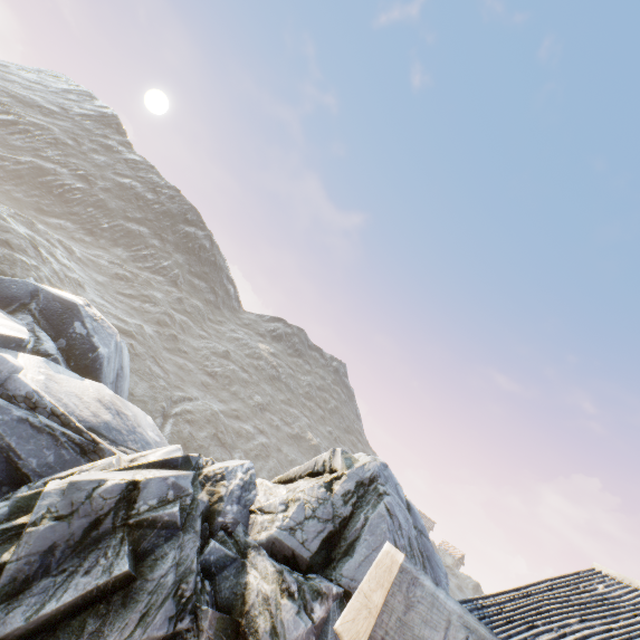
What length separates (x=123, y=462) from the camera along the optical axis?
34.6 feet

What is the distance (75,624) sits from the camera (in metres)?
6.54

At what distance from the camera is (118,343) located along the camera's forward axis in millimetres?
23293

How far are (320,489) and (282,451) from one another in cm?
4860

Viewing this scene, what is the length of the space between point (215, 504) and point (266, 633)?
2962mm

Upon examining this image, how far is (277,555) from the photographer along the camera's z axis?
7.77 m

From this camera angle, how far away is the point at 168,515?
788 centimetres

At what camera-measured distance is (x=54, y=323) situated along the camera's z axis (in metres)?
19.3

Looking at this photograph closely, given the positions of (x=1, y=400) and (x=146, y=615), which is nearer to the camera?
(x=146, y=615)

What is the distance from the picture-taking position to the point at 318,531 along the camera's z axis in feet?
26.3

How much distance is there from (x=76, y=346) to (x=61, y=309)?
2300mm

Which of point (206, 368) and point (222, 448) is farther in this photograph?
point (206, 368)

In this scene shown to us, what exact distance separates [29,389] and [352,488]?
984 cm

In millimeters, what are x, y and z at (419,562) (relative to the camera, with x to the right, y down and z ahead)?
(2342, 5677, 8543)

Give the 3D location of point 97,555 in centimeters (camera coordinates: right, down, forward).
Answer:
(-427, 453, 711)

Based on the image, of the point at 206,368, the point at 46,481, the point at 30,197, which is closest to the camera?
the point at 46,481

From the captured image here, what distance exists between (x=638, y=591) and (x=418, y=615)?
39.6 ft

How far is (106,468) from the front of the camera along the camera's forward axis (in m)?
9.20

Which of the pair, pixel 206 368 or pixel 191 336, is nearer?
pixel 206 368

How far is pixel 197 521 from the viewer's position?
26.7 feet

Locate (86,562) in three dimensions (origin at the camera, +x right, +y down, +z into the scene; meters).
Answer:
(-4.42, 4.59, 7.01)

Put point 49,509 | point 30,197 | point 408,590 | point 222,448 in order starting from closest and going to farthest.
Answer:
point 408,590
point 49,509
point 222,448
point 30,197

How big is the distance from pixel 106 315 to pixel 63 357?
2788 cm
